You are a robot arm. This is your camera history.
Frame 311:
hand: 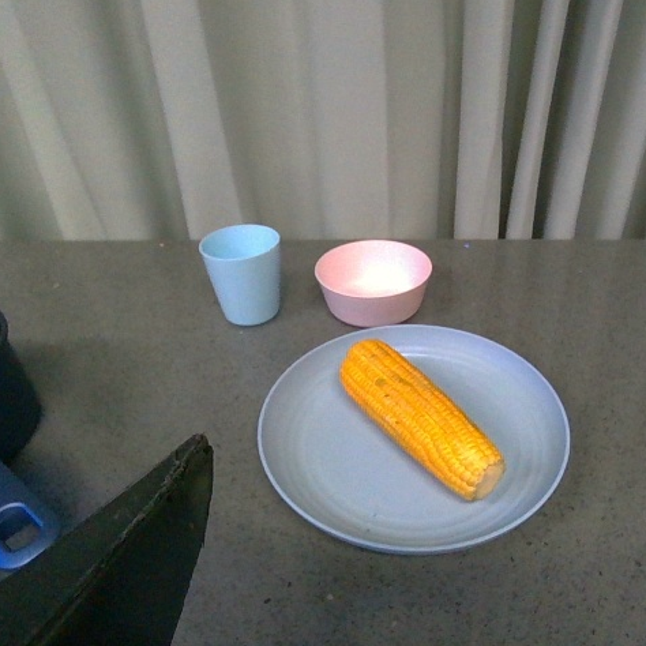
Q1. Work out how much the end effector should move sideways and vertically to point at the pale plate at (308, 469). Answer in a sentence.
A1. Before approaching the pale plate at (308, 469), the arm must first move 2.6 inches to the left and 8.2 inches down.

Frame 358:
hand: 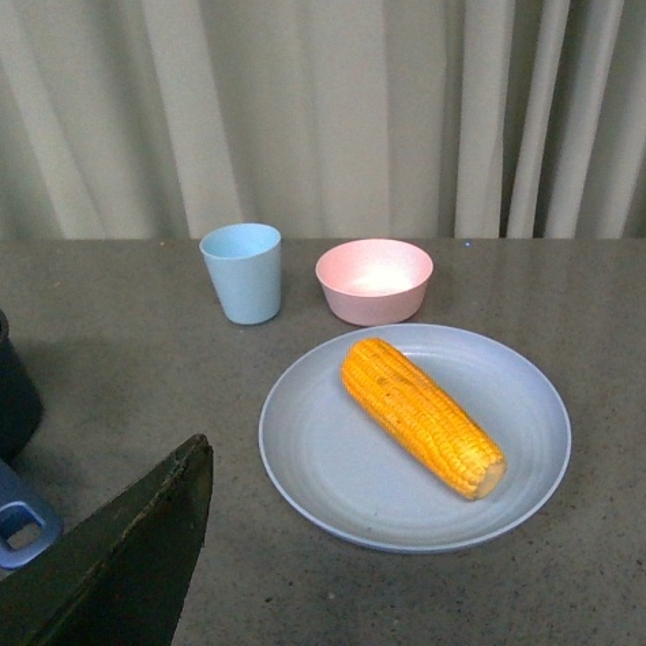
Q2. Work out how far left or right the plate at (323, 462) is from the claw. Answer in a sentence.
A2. Laterally, the plate at (323, 462) lies away from the gripper tips by 2.2 inches to the left.

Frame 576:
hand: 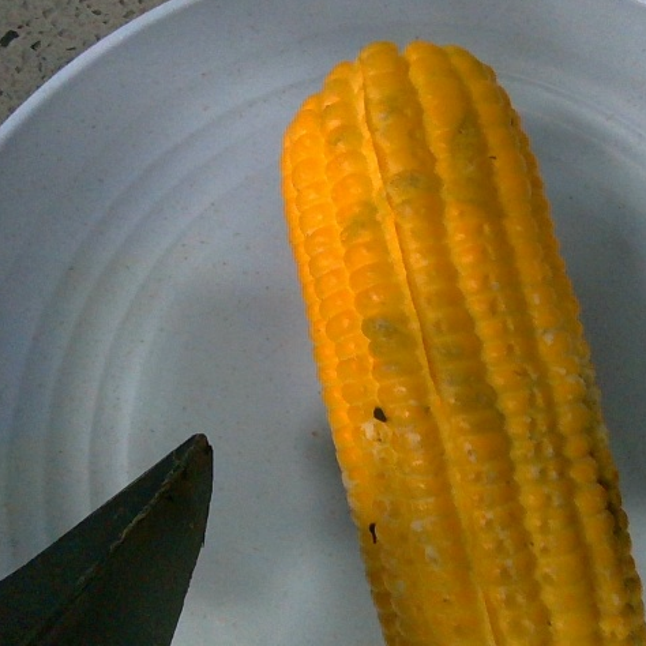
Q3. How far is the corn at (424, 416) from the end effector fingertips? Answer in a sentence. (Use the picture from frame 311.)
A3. The corn at (424, 416) is located 10.7 inches from the end effector's fingertips.

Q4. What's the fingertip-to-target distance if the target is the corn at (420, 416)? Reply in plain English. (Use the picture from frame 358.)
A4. Straight-line range from the fingertips to the corn at (420, 416): 10.7 inches.

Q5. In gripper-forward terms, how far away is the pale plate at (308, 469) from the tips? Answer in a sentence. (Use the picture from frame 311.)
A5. Measured along the approach axis, the fingertips are short of the pale plate at (308, 469) by 8.0 inches.

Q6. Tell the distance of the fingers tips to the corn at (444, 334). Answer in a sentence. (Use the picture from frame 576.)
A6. The straight-line distance between the gripper tips and the corn at (444, 334) is 1.0 inches.

